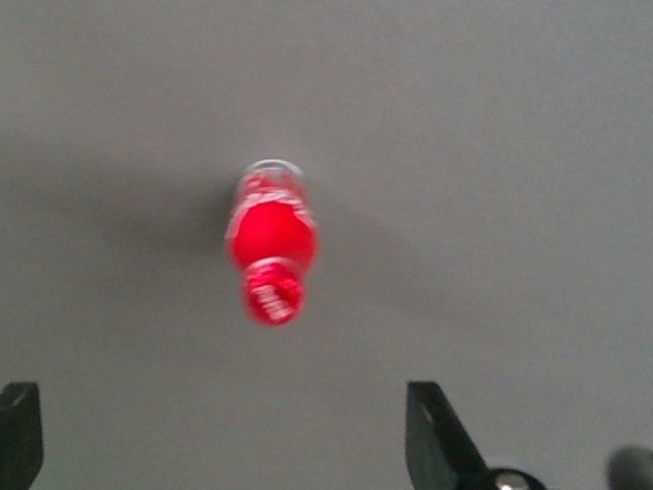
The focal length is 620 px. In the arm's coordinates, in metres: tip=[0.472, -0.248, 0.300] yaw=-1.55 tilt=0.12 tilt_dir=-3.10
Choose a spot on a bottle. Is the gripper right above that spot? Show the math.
Bottle: at (271, 234)
Going straight down, the gripper lands at: (242, 151)
Error right in the image ~ 0.018 m
Error up in the image ~ -0.018 m
Image right, in the arm's axes = (cos(yaw), sin(yaw)) = (cos(-1.55), sin(-1.55)) = (0.021, -1.000)
Image up, in the arm's axes = (-sin(yaw), cos(yaw)) = (1.000, 0.021)
Move = error right * image right + error up * image up = 0.018 * (0.021, -1.000) + (-0.018) * (1.000, 0.021) = (-0.018, -0.018) m
Goal = tip + move = (0.472, -0.248) + (-0.018, -0.018) = (0.454, -0.266) m
Length of the move = sqrt((-0.018)**2 + (-0.018)**2) = 0.025 m
Lined up (within 0.02 m)? 0.025 >= 0.02, so no
